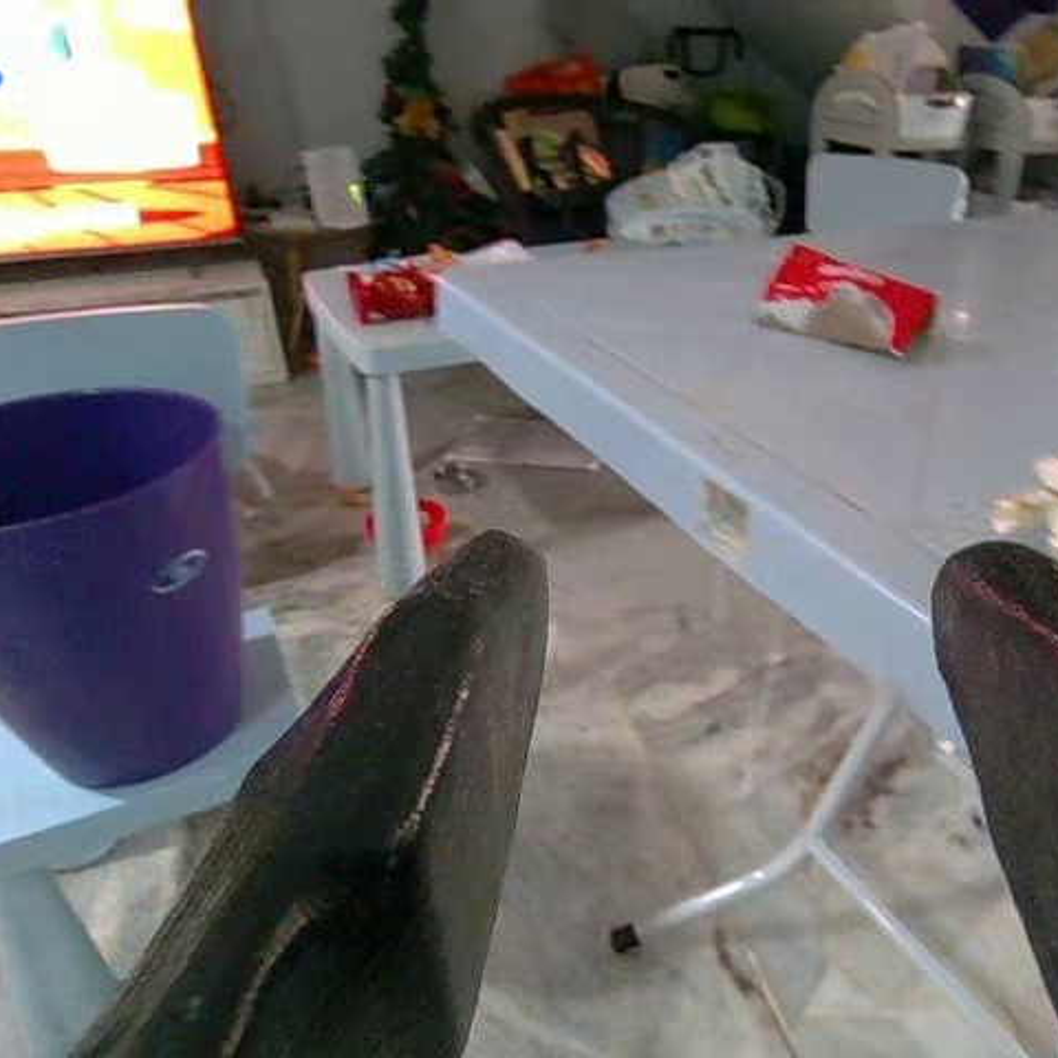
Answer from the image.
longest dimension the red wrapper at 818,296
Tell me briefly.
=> Roughly 10.4 cm at its longest.
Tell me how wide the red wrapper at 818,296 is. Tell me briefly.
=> Maybe 4.7 cm.
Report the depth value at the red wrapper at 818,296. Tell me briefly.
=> 54.9 cm, roughly.
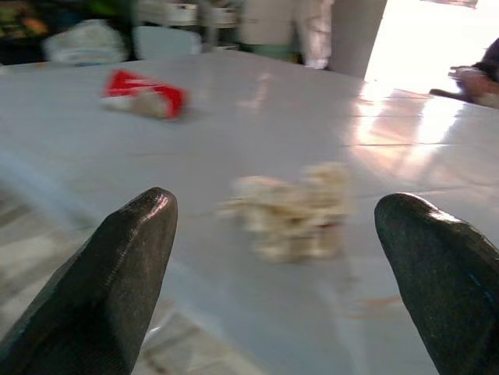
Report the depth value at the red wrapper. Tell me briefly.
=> 40.6 cm, roughly.
